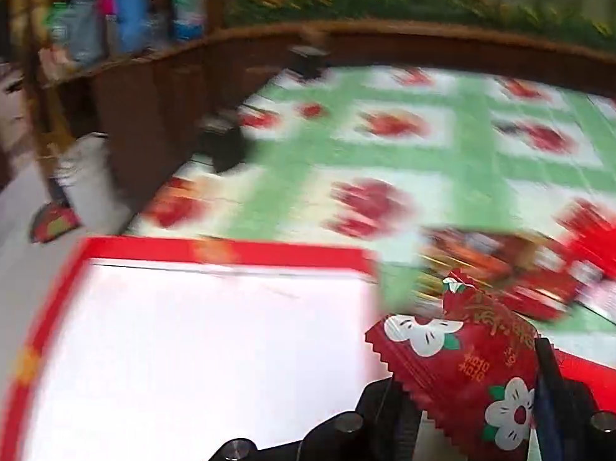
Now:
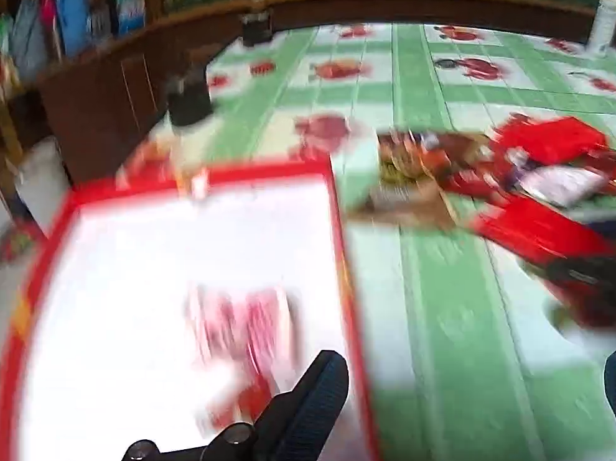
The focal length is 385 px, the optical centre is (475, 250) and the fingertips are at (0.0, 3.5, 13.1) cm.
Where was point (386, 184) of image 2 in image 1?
[431, 292]
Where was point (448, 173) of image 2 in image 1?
[504, 283]
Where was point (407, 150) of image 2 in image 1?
[458, 252]
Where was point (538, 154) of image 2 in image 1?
[605, 266]
